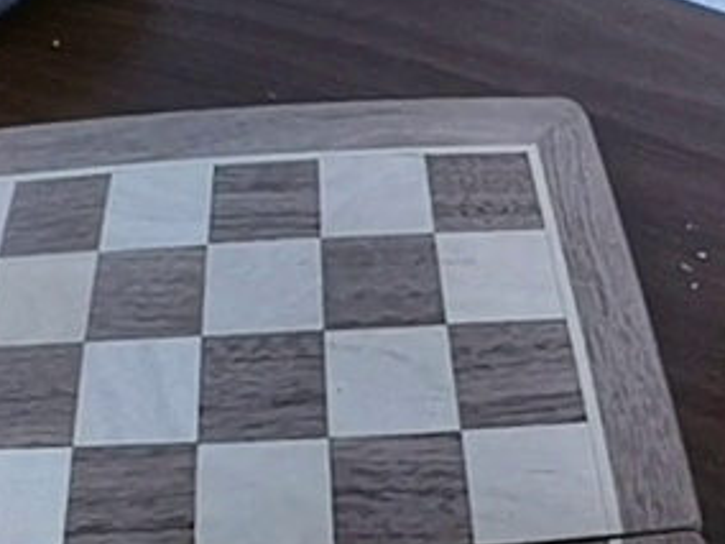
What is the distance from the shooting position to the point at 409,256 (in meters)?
0.23

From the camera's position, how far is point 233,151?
0.831 ft

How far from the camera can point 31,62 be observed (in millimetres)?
321

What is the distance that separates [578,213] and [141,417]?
0.425ft

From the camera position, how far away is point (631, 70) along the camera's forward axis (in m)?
0.32

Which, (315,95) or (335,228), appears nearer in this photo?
(335,228)

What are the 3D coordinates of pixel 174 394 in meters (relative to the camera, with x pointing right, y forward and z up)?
(-0.045, 0.204, -0.029)

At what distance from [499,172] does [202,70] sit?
127 mm

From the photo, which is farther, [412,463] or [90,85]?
[90,85]

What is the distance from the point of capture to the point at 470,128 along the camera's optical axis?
258 millimetres

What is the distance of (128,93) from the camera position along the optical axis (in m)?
0.31

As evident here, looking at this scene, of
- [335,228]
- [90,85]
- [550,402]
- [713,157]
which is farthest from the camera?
[90,85]

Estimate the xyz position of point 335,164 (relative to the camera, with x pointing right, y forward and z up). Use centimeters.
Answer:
(-0.8, 24.9, 3.1)

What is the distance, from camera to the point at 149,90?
0.31 meters

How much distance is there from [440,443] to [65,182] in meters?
0.14

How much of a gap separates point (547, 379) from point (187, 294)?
9.4 cm

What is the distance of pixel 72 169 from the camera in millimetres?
250

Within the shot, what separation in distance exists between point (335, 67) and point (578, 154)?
10.4 centimetres

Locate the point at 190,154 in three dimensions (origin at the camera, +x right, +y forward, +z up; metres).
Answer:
(-0.051, 0.252, 0.035)

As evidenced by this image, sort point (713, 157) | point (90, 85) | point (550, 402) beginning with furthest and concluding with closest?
1. point (90, 85)
2. point (713, 157)
3. point (550, 402)

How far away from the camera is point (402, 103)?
10.43 inches

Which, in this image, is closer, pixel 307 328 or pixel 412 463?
pixel 412 463
